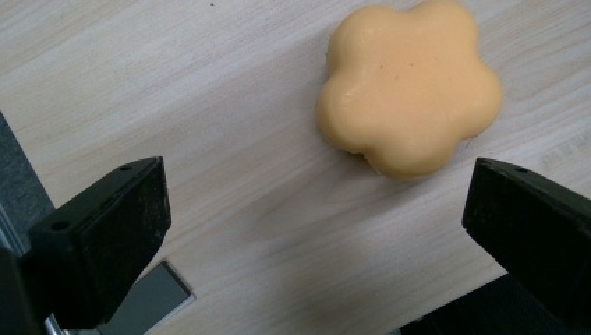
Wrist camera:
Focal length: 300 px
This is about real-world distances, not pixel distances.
How far is it from point column 206, row 193 over to point column 63, row 25? Reply in plain English.
Looks like 10 cm.
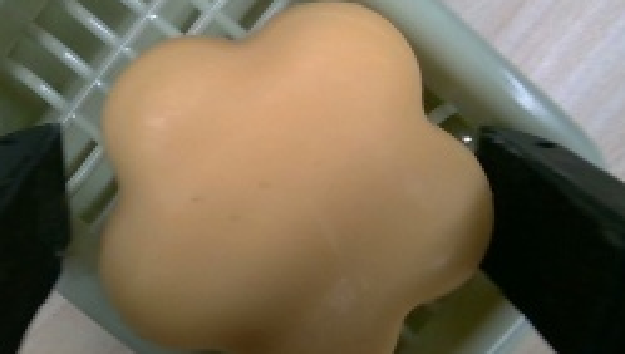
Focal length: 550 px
How far is it from point column 61, row 315 over to point column 257, row 272? Reply in plain English.
Looks like 8 cm.
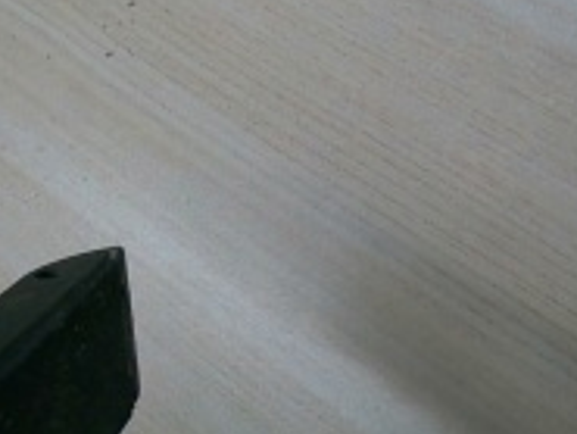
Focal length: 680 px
How far is it from point column 553, row 313 over to point column 169, row 323? Reply in plain English.
Looks like 9 cm.
